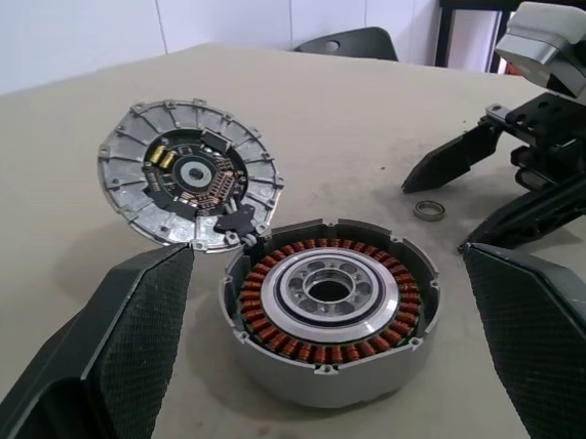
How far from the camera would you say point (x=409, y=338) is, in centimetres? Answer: 14.4 centimetres
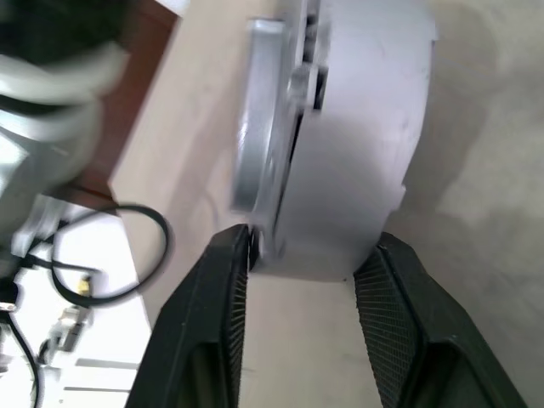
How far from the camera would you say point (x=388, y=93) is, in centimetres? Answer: 6.9 centimetres
